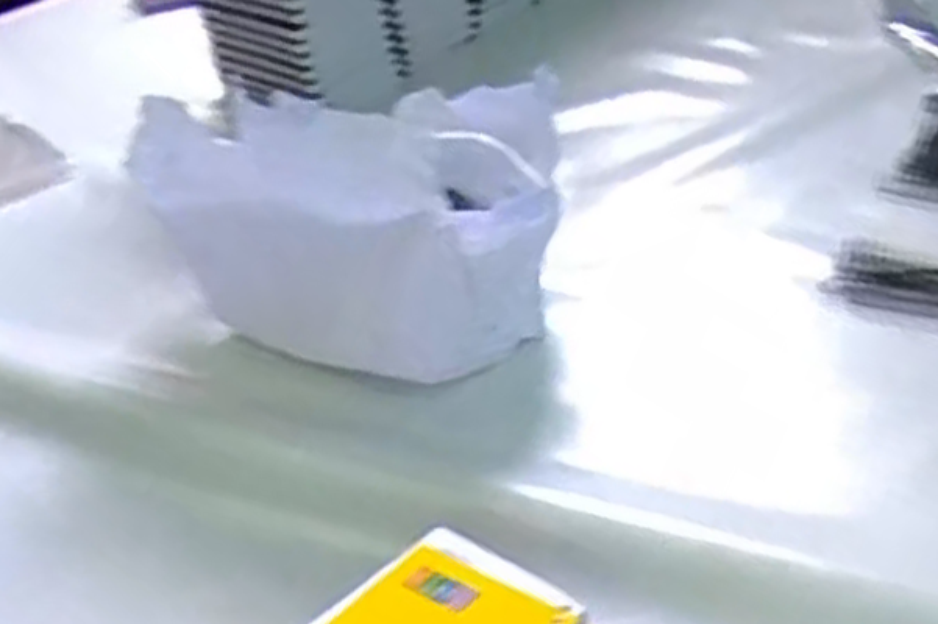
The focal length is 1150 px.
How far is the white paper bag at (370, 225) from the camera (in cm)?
66.2
